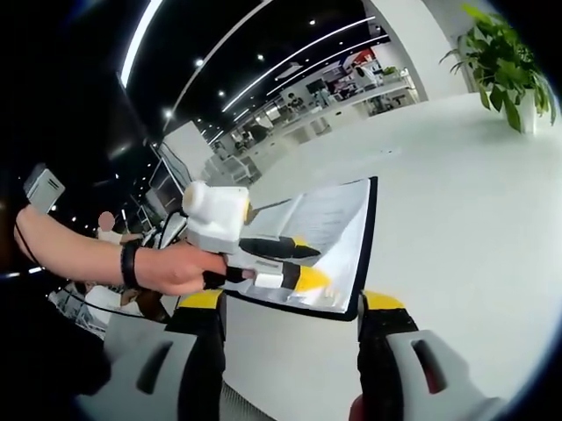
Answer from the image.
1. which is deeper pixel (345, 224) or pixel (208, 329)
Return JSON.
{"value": "pixel (345, 224)"}
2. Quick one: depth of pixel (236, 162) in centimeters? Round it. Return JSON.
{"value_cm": 331}
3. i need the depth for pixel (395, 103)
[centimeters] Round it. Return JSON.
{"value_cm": 302}
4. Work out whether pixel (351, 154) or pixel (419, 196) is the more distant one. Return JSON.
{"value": "pixel (351, 154)"}
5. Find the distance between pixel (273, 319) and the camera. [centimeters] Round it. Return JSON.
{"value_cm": 24}
